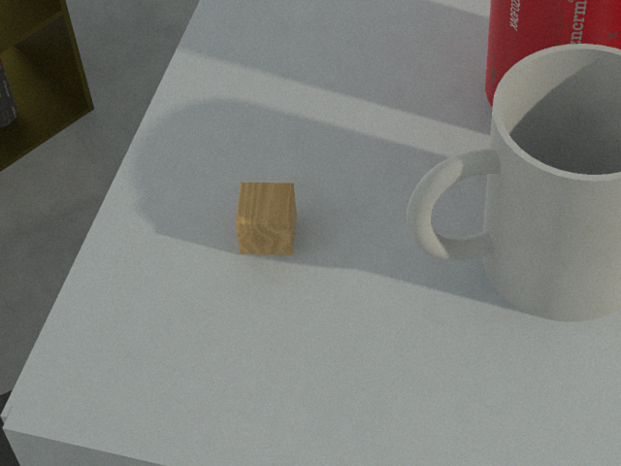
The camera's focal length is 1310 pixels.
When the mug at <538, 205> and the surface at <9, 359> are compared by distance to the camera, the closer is the mug at <538, 205>.
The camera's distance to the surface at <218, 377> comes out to 55.3cm.
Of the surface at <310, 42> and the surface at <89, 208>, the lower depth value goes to the surface at <310, 42>.
